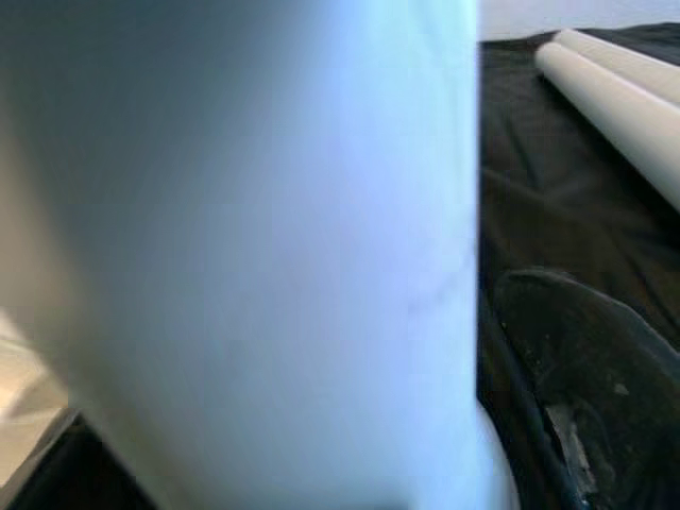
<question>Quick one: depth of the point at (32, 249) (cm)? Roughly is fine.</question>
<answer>7 centimetres</answer>
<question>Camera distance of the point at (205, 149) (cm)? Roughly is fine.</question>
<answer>4 centimetres</answer>
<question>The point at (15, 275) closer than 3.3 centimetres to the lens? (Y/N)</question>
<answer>N</answer>
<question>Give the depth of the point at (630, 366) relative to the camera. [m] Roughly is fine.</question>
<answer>0.06 metres</answer>
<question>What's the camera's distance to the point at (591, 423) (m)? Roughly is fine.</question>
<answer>0.07 metres</answer>
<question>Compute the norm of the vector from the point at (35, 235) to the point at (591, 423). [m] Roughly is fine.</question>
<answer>0.10 metres</answer>
